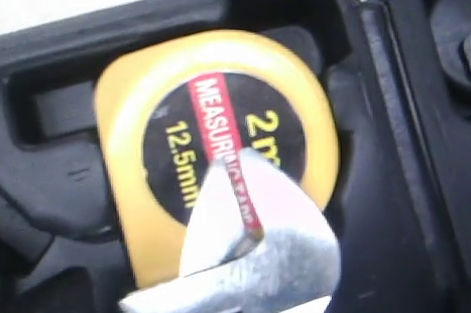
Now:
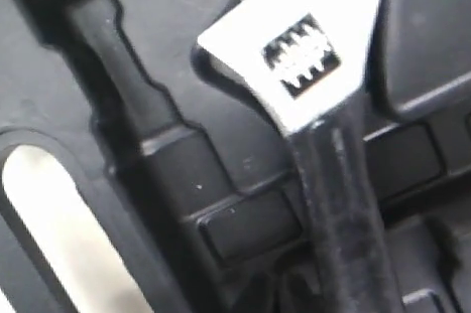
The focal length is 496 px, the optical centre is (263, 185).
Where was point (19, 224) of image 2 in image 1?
out of view
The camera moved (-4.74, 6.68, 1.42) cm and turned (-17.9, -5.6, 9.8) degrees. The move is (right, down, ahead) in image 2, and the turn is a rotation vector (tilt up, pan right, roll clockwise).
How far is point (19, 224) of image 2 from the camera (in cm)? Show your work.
In image 1: out of view, so can't triangulate
Estimated depth ≈ 15.3 cm
